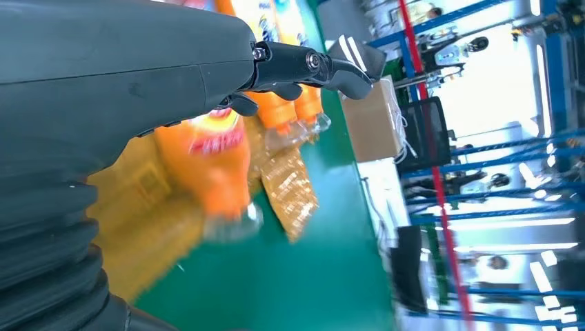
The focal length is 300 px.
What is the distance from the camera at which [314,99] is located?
0.452 meters

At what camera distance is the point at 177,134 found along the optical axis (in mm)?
275

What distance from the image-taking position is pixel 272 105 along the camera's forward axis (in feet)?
1.227

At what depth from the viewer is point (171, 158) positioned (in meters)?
0.280

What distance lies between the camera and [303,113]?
1.474 feet

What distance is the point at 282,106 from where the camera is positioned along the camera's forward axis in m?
0.376
